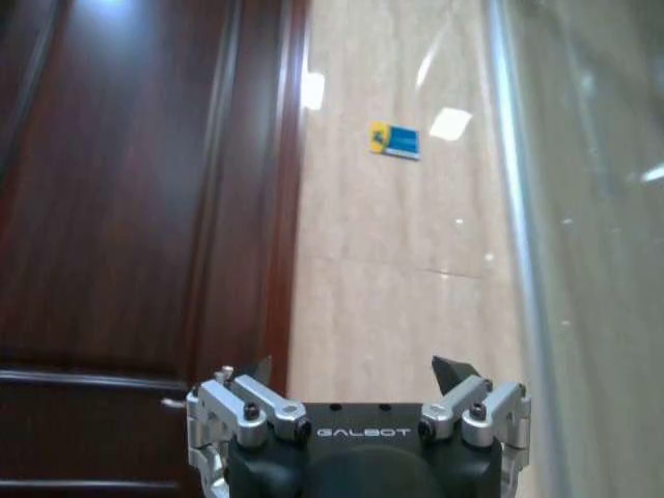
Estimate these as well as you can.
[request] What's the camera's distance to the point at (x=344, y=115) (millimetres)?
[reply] about 786 mm
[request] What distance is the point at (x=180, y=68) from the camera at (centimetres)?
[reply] about 86.3 cm
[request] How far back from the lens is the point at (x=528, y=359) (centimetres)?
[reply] about 69.6 cm
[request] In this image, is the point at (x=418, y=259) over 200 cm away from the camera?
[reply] no
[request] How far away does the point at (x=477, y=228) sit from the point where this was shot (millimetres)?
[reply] about 765 mm
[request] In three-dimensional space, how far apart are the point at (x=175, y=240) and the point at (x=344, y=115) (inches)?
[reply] about 17.2 in
